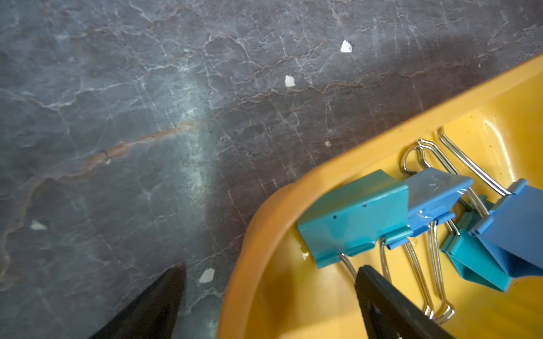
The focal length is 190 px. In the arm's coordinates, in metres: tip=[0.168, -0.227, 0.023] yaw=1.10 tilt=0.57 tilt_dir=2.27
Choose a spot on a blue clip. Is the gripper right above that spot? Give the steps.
Blue clip: at (436, 187)
Spot straight below the gripper: (263, 262)
Offset right in the image: about 0.095 m
Offset up in the image: about 0.040 m
Image right, in the arm's axes = (cos(yaw), sin(yaw)) = (cos(1.10), sin(1.10)) = (0.454, 0.891)
Image up, in the arm's axes = (-sin(yaw), cos(yaw)) = (-0.891, 0.454)
Move = offset right * image right + offset up * image up = 0.095 * (0.454, 0.891) + 0.040 * (-0.891, 0.454) = (0.007, 0.103) m
Goal = tip + move = (0.168, -0.227) + (0.007, 0.103) = (0.175, -0.124) m
Distance to move = sqrt(0.007^2 + 0.103^2) = 0.103 m
Lined up (within 0.02 m)? 0.103 >= 0.02, so no
